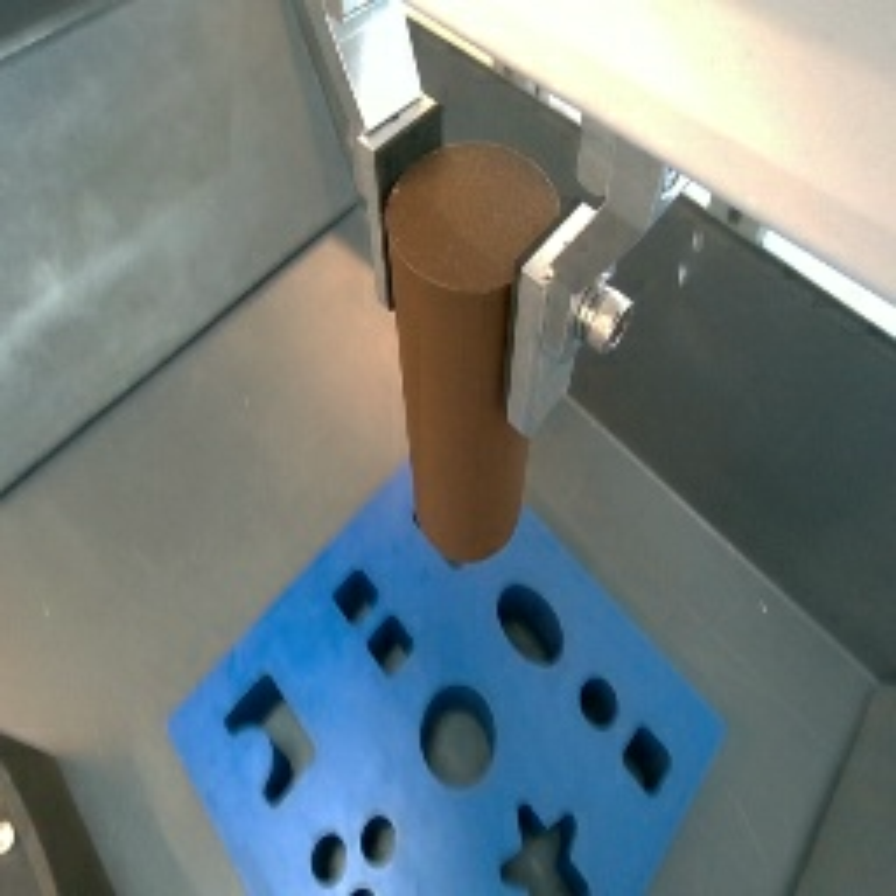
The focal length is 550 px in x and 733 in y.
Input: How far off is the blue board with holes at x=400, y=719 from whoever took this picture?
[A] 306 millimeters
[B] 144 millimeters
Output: A
